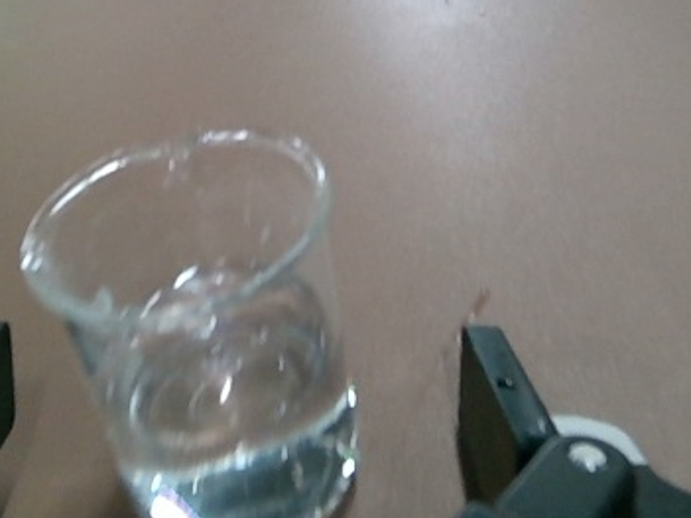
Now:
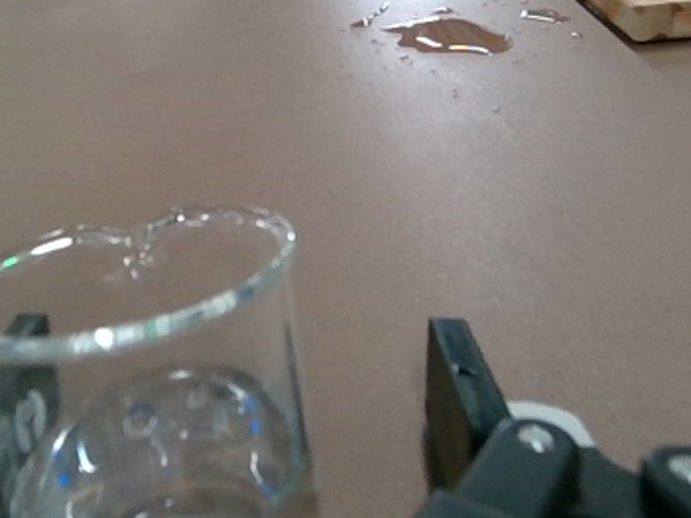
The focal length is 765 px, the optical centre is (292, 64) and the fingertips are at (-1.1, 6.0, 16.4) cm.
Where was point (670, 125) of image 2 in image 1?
[634, 23]
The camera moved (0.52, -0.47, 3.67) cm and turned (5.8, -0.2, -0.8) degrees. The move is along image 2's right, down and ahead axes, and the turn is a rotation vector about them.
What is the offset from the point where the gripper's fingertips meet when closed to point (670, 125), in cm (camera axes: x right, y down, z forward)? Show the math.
Match in image 1: (634, 23)
Lens distortion: small
Corrected for the turn = (634, 23) rotated by (-5.8, 0.2, 0.8) degrees = (637, 105)
Disparity in x = 637 − 670 = -33 px
Pixels from centre = 637 − 292 = 345 px
Depth = (focal length × move right − pixels from centre × move ahead) / disparity = (765 × 0.52 − 345 × 3.67) / (-33) = (397.8 − 1266.15) / (-33) = -868.35 / (-33) = 26.3 cm
Right of the camera ≈ 13.2 cm
Down from the camera ≈ 2.1 cm
From the fingertips = (right, down, depth) − fingertips = (13.2, 2.1, 26.3) − (-1.1, 6.0, 16.4) = (14.3, -3.9, 9.9) cm
Would the fingertips close on that exact spot? no
